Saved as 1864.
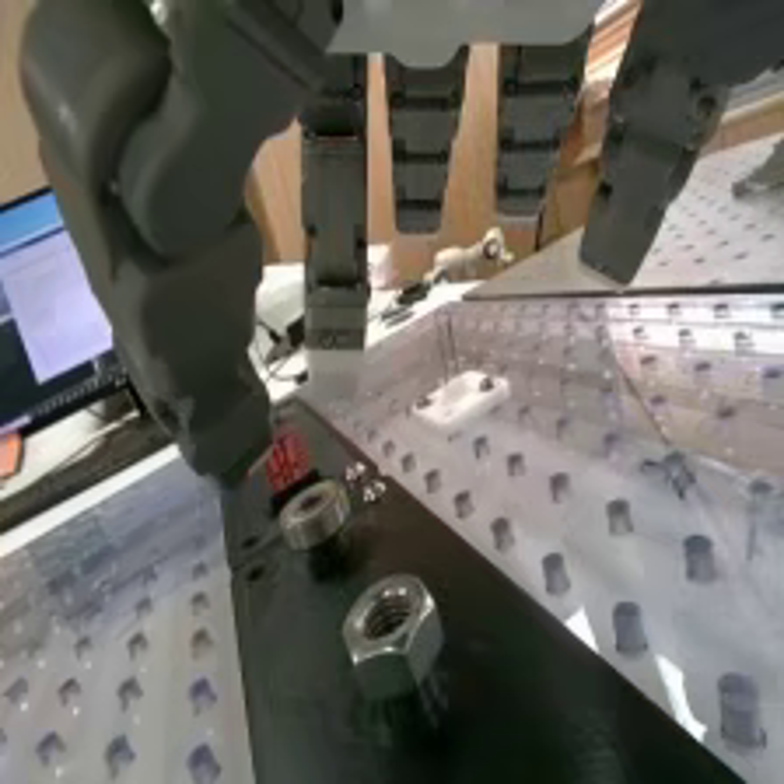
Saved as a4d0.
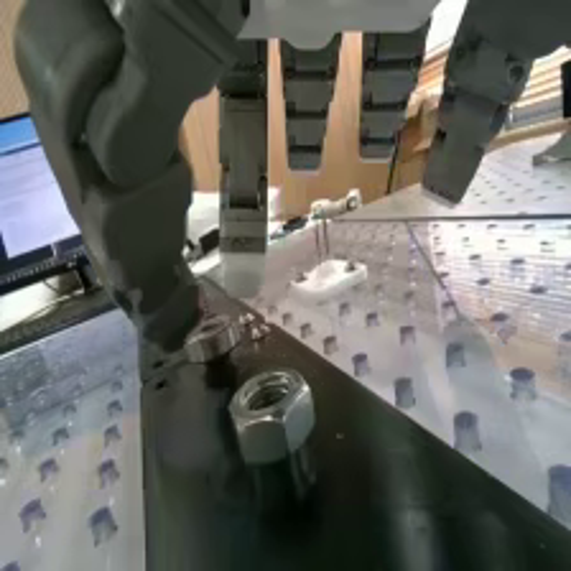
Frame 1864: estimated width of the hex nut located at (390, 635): 19 mm
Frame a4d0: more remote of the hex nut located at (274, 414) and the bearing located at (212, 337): the bearing
